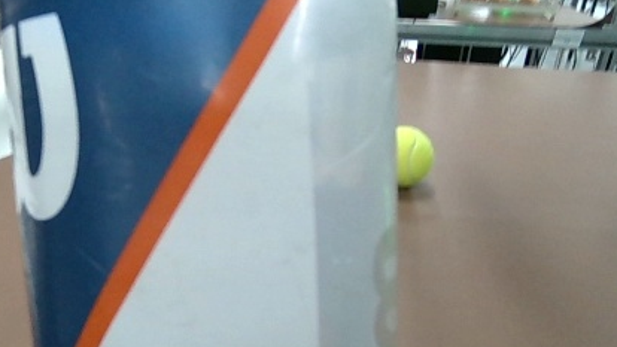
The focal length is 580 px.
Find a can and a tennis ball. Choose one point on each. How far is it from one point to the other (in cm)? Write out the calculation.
Can: at (200, 34), depth: about 7.9 cm
Tennis ball: at (415, 148), depth: about 63.1 cm
Offset in the image plane: about 19.7 cm
Depth offset = 63.1 - 7.9 = 55.2 cm
Straight-line distance = sqrt(offset in the image plane^2 + depth offset^2) = sqrt(19.7^2 + 55.2^2) = 58.6 cm
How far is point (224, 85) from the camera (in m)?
0.081
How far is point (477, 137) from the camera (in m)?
0.819
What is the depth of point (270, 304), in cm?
8.6
